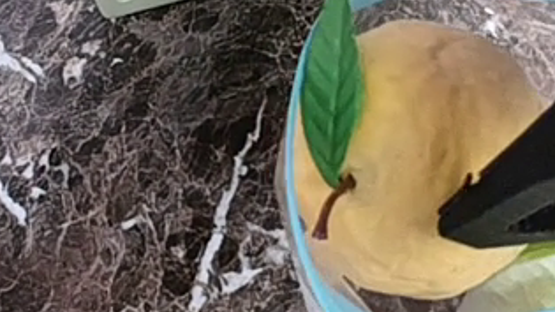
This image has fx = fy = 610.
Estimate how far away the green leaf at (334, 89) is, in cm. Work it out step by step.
Physical size ~ 1.4 cm
Edge pixels: (303, 89), (363, 89)
Size in pixels = 363 - 303 = 60 px
Distance = focal length * physical size / size in pixels = 610 * 1.4 / 60 = 14.2 cm
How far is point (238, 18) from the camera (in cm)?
30.6
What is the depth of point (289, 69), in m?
0.301
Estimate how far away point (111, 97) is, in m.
0.277
